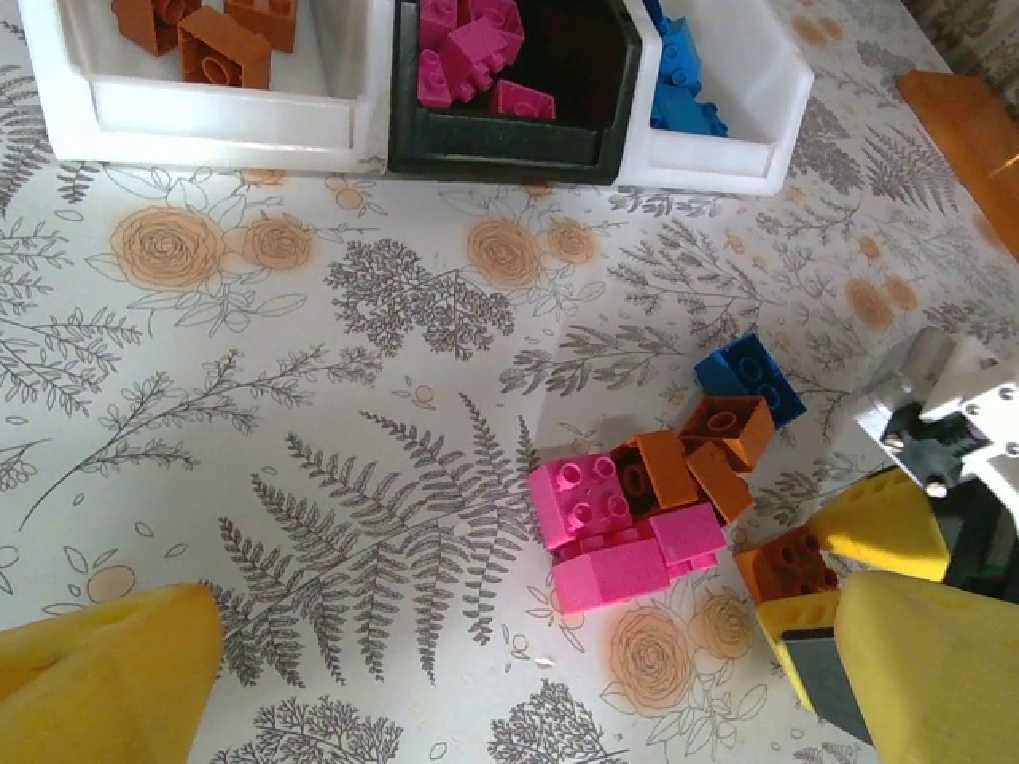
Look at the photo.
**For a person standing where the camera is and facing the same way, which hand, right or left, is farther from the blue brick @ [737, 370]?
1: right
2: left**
2

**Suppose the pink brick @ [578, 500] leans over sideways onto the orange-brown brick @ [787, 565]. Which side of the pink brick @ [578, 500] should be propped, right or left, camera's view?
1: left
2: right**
2

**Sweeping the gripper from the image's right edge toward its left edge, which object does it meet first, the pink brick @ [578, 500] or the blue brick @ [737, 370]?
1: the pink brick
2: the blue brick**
2

